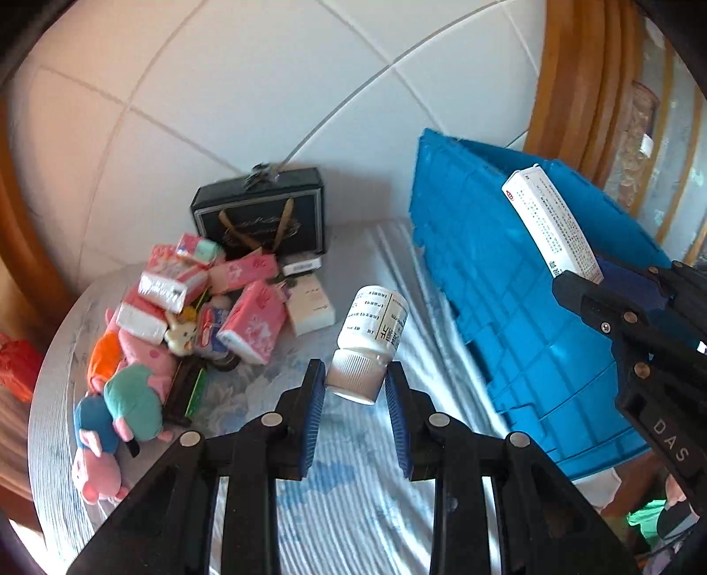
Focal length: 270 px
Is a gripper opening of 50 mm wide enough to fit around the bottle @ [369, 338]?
yep
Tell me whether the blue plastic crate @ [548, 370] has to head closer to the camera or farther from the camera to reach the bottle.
closer
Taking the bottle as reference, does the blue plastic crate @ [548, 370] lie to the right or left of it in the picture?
right
